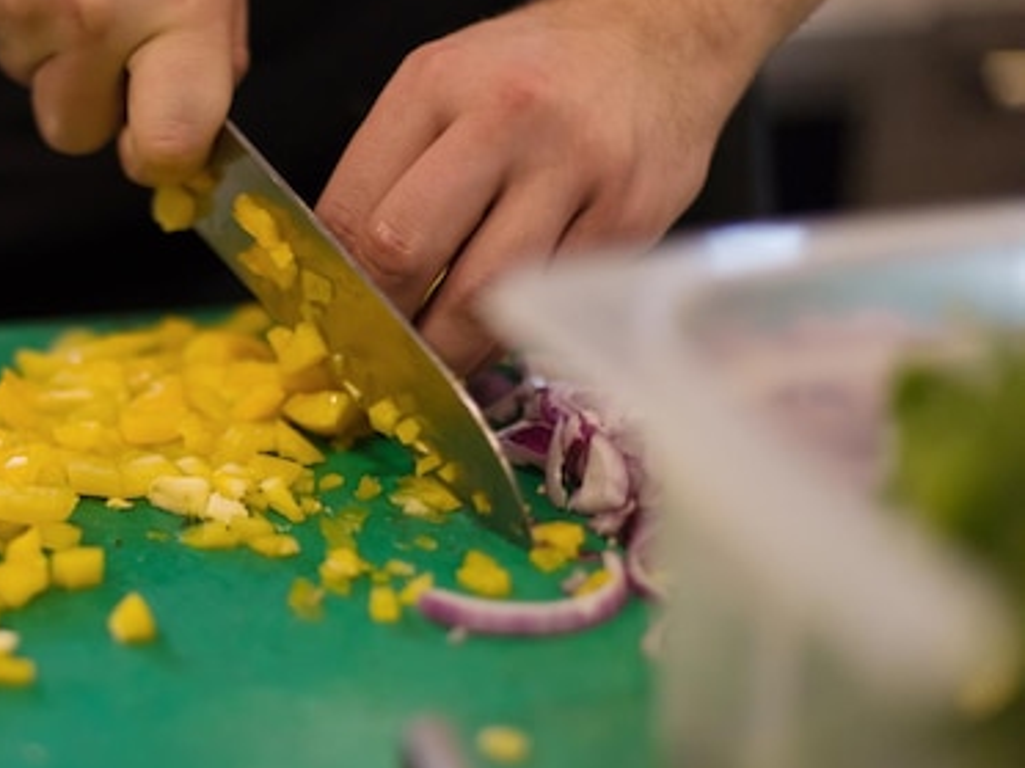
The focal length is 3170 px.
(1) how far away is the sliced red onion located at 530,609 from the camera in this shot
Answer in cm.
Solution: I'd estimate 93.0cm.
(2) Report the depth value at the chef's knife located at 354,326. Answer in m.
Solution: 1.032m, roughly.
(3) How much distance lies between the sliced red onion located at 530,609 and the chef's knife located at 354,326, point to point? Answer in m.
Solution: Around 0.142m, point to point.
